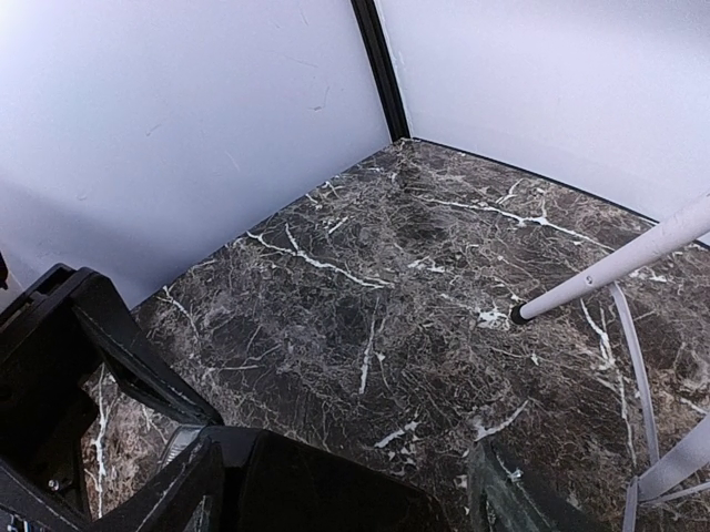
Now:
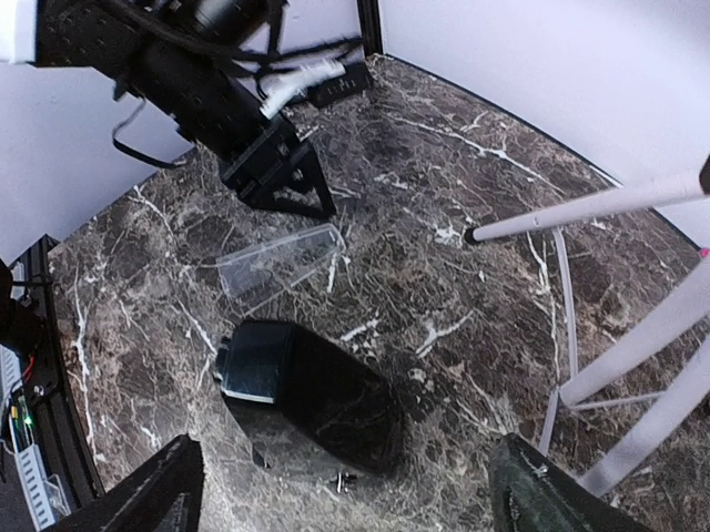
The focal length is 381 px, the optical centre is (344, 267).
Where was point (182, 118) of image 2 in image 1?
moved
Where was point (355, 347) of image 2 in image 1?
[391, 454]
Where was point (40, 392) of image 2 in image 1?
[54, 487]
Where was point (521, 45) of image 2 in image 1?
[545, 101]
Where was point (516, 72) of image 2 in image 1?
[544, 131]
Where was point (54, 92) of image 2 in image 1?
[80, 189]
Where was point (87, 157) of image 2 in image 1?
[115, 256]
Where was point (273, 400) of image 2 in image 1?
moved
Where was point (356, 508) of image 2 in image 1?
out of view
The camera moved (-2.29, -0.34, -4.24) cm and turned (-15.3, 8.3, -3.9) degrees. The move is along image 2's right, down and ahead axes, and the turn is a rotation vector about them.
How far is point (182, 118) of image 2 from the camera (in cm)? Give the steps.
Match in image 1: it moved, so can't triangulate
Depth ≈ 24.9 cm
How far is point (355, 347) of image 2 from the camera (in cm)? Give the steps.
Match in image 1: (391, 454)
Lens distortion: too large to triangulate
Depth ≈ 34.9 cm
